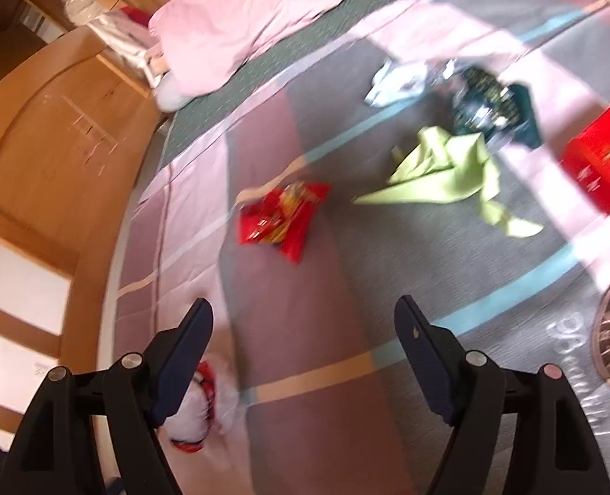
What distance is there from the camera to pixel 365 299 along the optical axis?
0.201m

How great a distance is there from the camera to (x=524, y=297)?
0.450 feet

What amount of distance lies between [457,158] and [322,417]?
7.74 inches

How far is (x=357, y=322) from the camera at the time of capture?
0.197 m

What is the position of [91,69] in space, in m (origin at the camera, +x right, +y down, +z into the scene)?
(-0.581, -0.464, 0.512)

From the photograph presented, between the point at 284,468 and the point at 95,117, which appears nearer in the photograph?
the point at 284,468

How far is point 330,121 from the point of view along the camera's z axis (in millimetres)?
301

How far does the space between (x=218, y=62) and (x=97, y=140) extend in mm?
330

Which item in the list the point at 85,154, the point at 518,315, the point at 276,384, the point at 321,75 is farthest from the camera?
the point at 85,154

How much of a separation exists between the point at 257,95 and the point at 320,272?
0.357m

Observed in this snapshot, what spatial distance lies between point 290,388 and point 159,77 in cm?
93.2

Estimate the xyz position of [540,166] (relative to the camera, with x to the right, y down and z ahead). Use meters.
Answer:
(0.170, -0.055, 0.153)

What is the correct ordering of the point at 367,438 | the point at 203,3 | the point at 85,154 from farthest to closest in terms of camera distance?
the point at 203,3, the point at 85,154, the point at 367,438

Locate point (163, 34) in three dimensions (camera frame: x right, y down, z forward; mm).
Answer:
(-367, -535, 529)

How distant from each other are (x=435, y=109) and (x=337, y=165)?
0.360ft

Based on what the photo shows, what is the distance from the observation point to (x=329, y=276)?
8.88 inches

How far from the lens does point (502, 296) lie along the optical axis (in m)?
0.147

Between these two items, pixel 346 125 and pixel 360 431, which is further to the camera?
pixel 346 125

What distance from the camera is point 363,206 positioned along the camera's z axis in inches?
9.17

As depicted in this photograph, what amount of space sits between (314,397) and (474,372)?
0.148 m

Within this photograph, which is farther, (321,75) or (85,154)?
(85,154)

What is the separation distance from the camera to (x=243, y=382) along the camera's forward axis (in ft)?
0.743

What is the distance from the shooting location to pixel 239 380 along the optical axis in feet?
0.754
